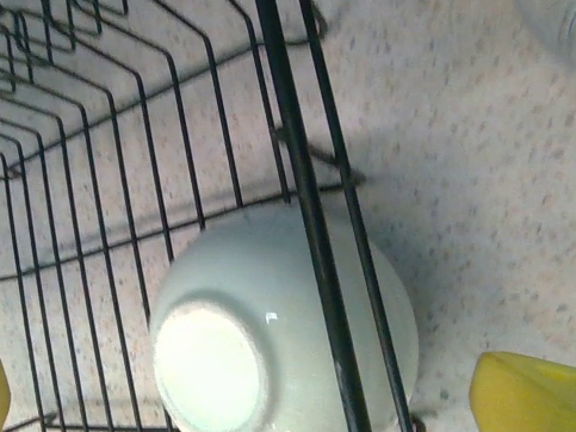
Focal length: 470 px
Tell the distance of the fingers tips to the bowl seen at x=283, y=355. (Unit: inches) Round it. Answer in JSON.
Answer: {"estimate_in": 2}
